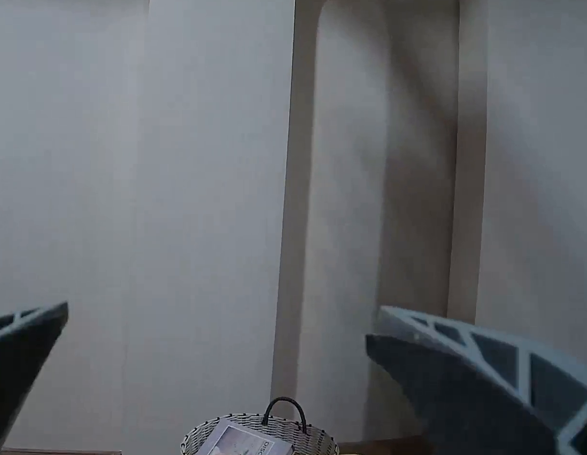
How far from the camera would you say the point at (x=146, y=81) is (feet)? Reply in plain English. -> 4.7 feet.
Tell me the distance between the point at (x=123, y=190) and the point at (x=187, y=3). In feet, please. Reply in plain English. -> Estimated: 2.2 feet.
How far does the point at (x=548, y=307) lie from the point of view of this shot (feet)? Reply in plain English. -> Maybe 6.5 feet.
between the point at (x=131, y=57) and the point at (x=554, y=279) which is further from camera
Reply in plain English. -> The point at (x=554, y=279), by depth.
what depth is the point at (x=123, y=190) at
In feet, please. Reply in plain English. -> I'd estimate 5.3 feet.
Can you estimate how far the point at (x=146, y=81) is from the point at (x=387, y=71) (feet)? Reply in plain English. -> About 3.2 feet, straight-line.
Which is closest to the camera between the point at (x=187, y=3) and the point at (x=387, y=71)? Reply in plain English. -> The point at (x=187, y=3), by the look of it.
